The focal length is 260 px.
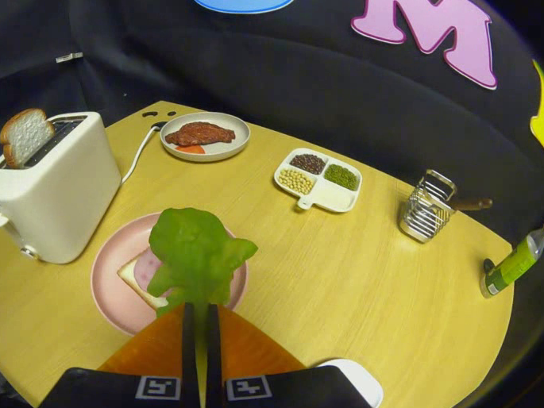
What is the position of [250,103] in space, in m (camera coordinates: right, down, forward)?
(-0.044, -0.307, 0.649)

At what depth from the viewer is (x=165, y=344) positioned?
0.09 meters

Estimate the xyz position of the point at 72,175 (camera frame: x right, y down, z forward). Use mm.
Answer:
(-251, -45, 261)

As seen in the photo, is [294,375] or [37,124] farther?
[37,124]

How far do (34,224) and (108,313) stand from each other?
0.15 metres

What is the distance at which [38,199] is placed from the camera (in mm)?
204

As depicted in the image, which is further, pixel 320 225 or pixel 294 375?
pixel 320 225

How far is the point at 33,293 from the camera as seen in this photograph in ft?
0.77

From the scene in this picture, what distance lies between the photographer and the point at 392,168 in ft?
1.98

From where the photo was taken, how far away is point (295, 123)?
64.0 centimetres

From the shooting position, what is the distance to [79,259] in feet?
0.97

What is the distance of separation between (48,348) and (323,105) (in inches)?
28.98

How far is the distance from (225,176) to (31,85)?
808mm

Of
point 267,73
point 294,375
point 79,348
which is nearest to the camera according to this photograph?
point 294,375

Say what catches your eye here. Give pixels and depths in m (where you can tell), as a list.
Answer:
- round dish (237, 146): 0.511 m
- wire rack (426, 211)
- greens (198, 252)
- pink plate (109, 293): 0.255 m
- green bottle (515, 262)
- wooden table (364, 293): 0.339 m

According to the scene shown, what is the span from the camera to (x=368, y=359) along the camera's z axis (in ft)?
0.86

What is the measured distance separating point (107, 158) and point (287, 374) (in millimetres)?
412

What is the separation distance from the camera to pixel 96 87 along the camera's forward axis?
0.74 meters
